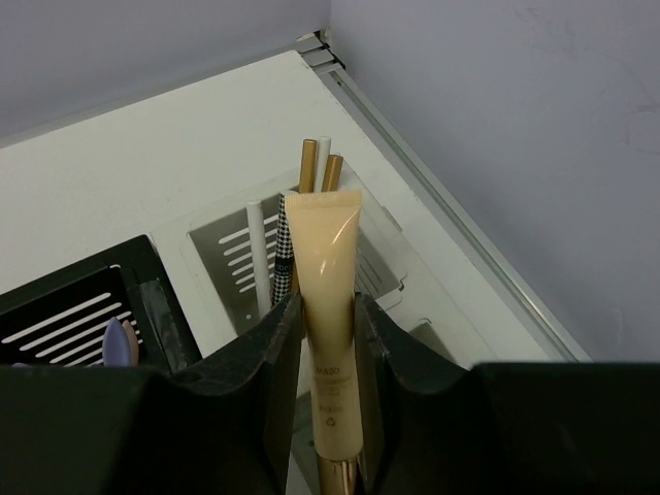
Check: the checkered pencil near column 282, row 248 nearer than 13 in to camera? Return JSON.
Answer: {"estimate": true}
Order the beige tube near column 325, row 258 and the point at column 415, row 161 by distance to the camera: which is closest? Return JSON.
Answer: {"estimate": "beige tube near column 325, row 258"}
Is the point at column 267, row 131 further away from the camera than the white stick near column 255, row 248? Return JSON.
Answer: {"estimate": true}
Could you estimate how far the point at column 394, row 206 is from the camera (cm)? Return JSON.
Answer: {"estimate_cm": 36.1}
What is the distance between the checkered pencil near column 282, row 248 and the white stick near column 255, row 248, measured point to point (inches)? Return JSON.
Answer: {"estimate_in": 0.6}
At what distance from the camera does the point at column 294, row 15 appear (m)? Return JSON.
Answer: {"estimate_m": 0.474}
